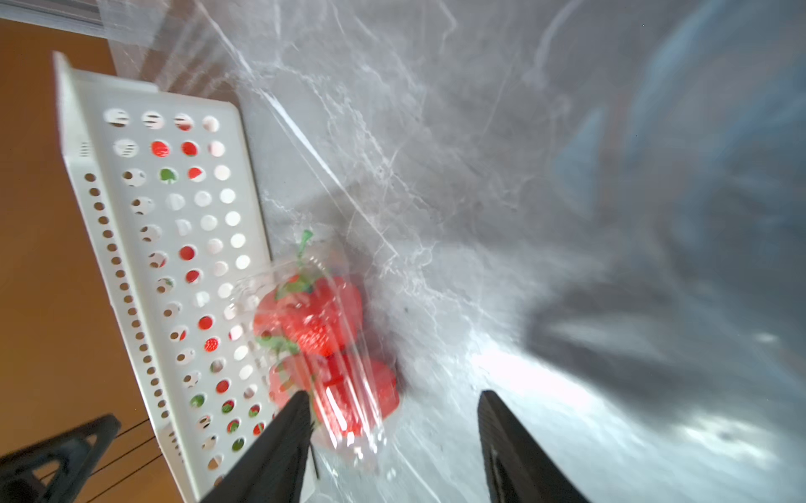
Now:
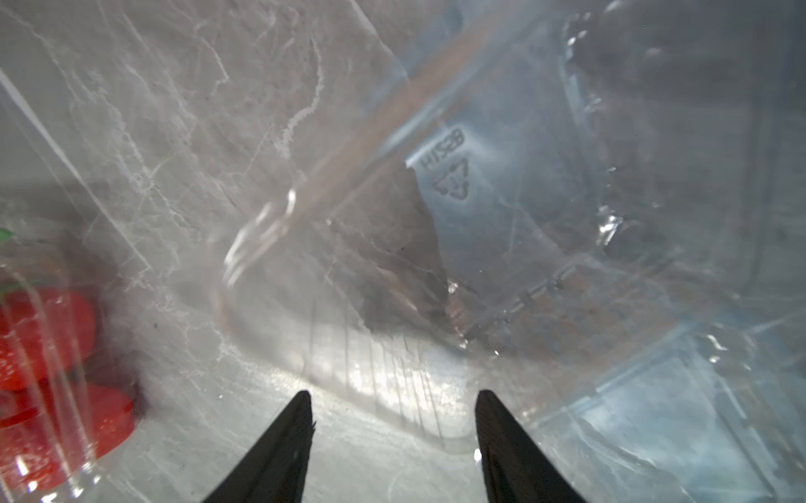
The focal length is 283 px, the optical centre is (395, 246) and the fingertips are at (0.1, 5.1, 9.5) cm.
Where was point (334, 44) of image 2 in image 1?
out of view
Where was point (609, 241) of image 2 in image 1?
out of view
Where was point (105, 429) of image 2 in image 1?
[382, 398]
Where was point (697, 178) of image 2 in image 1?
out of view
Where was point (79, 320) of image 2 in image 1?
[356, 303]
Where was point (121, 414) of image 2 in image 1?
[391, 387]
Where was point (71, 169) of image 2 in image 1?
[334, 178]
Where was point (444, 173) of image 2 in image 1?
out of view
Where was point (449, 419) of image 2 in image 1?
out of view
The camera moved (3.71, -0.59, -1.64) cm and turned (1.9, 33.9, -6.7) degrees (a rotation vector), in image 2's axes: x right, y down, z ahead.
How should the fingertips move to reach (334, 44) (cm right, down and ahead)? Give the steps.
In image 1: out of view, so can't triangulate
Depth by eye ≈ 10.5 cm
Right of the camera ≈ -2.2 cm
Down from the camera ≈ -7.0 cm
From the fingertips = (right, down, depth) - fingertips = (-2.2, -7.0, 10.5) - (0.1, 5.1, 9.5) = (-2.3, -12.1, 1.0) cm
If I closed now, would that point be between the fingertips? no
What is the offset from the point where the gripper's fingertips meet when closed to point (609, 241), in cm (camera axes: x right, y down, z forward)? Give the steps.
In image 1: out of view, so can't triangulate
Depth by eye ≈ 10.2 cm
Right of the camera = (x - centre x) * depth / focal length = (609 - 395) * 10.2 / 283 = 7.7 cm
Down from the camera = (y - centre y) * depth / focal length = (241 - 246) * 10.2 / 283 = -0.2 cm
From the fingertips = (right, down, depth) - fingertips = (7.7, -0.2, 10.2) - (0.1, 5.1, 9.5) = (7.6, -5.3, 0.7) cm
If I closed now, would that point be between the fingertips? no
